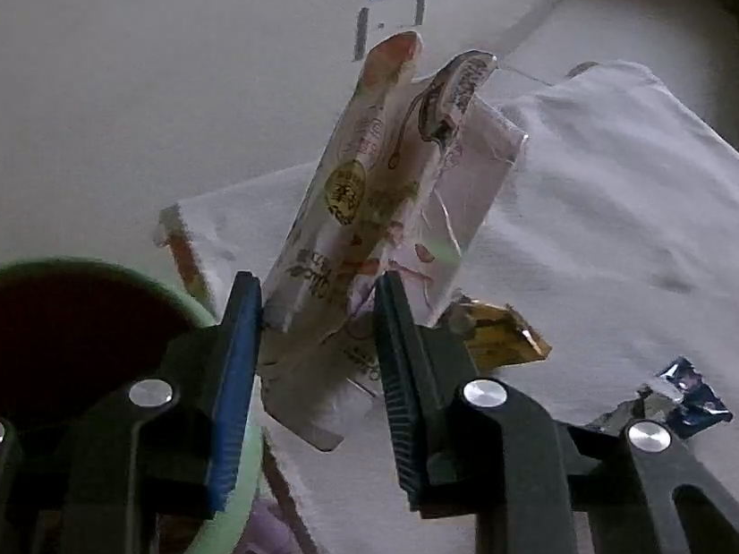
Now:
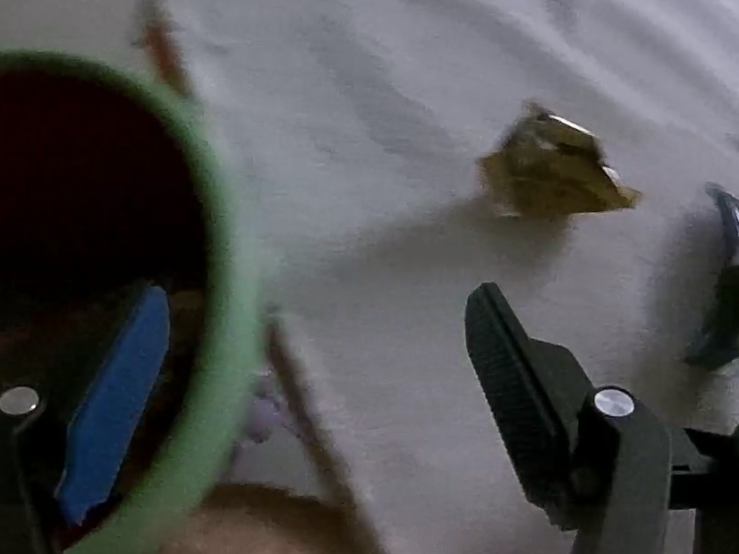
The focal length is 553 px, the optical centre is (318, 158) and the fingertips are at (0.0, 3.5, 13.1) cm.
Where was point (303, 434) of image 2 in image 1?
[294, 533]
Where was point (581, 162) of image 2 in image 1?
[499, 330]
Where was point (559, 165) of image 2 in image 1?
[481, 333]
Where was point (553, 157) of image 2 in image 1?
[476, 329]
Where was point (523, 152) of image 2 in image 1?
[454, 324]
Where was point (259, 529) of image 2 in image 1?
out of view
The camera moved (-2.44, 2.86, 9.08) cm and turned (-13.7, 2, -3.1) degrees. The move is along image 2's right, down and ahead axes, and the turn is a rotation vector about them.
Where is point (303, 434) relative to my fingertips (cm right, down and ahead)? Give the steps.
Match in image 1: (294, 533)
Lens distortion: too large to triangulate
Estimated depth ≈ 17.9 cm
Right of the camera ≈ -0.5 cm
Down from the camera ≈ 9.8 cm
From the fingertips = (right, down, depth) - fingertips = (-0.5, 9.8, 17.9) - (0.0, 3.5, 13.1) = (-0.5, 6.3, 4.8) cm
Between the fingers? no
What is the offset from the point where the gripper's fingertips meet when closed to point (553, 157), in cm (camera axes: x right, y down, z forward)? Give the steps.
Match in image 1: (476, 329)
Lens distortion: significant, but it mostly cancels in the depth
Without the rotation = (476, 329) rotated by (13.7, -2, 3.1) degrees = (443, 198)
Parallax in x = 443 - 553 = -110 px
Pixels from centre = 443 - 318 = 125 px
Depth = (focal length × move right - pixels from centre × move ahead) / parallax = (553 × (-2.44) - 125 × 9.08) / (-110) = (-1349.32 - 1135) / (-110) = -2484.32 / (-110) = 22.6 cm
Right of the camera ≈ 10.3 cm
Down from the camera ≈ 0.0 cm
From the fingertips = (right, down, depth) - fingertips = (10.3, 0.0, 22.6) - (0.0, 3.5, 13.1) = (10.3, -3.5, 9.5) cm
Between the fingers? no
